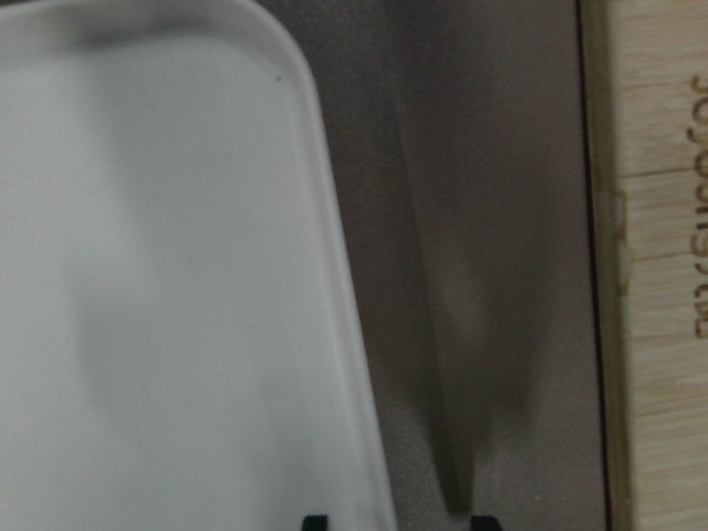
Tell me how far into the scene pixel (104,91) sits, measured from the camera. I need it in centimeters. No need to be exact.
About 14 cm.
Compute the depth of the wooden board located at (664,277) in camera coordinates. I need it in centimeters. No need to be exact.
About 14 cm.
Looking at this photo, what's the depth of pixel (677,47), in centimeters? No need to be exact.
About 13 cm.
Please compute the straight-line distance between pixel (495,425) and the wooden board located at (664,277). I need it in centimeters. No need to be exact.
About 7 cm.
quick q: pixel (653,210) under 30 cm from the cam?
Yes.
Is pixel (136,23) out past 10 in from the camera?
No.
